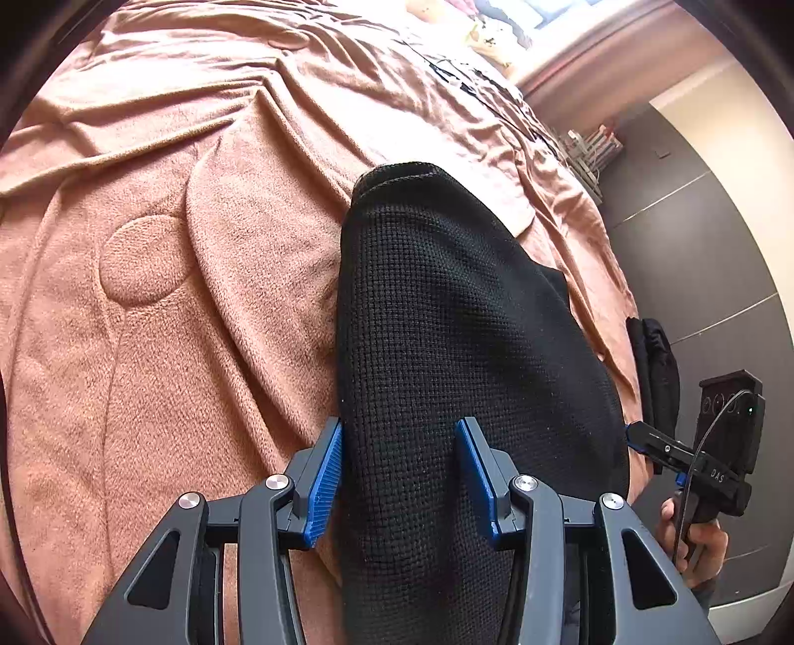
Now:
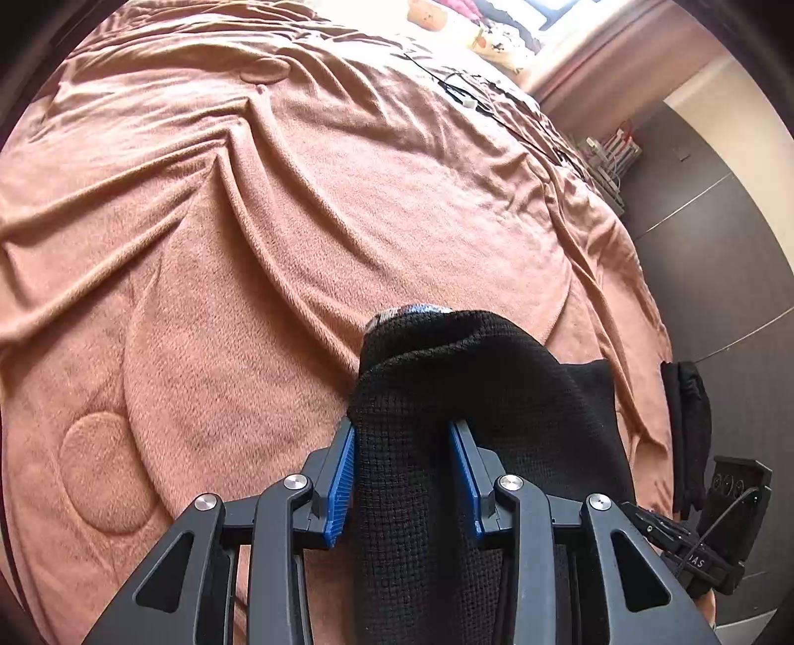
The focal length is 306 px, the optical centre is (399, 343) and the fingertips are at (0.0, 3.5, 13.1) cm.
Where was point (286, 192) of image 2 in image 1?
[311, 118]
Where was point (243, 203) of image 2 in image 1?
[284, 115]
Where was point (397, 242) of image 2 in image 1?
[389, 158]
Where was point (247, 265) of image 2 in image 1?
[285, 150]
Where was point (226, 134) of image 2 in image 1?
[262, 78]
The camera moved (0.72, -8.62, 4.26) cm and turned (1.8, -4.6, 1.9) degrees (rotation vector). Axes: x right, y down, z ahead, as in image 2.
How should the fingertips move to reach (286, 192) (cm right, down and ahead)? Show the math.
Match in image 1: (311, 118)
Lens distortion: too large to triangulate
Depth ~ 16.7 cm
Right of the camera ~ -7.1 cm
Down from the camera ~ -9.5 cm
Offset = (right, down, depth) - fingertips = (-7.1, -9.5, 16.7) - (0.0, 3.5, 13.1) = (-7.1, -13.0, 3.6) cm
If I closed now, would that point be between the fingertips? no
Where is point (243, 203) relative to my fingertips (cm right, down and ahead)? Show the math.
Match in image 1: (284, 115)
Lens distortion: too large to triangulate
Depth ~ 13.9 cm
Right of the camera ~ -8.5 cm
Down from the camera ~ -7.7 cm
Offset = (right, down, depth) - fingertips = (-8.5, -7.7, 13.9) - (0.0, 3.5, 13.1) = (-8.5, -11.2, 0.8) cm
If I closed now, would that point be between the fingertips? no
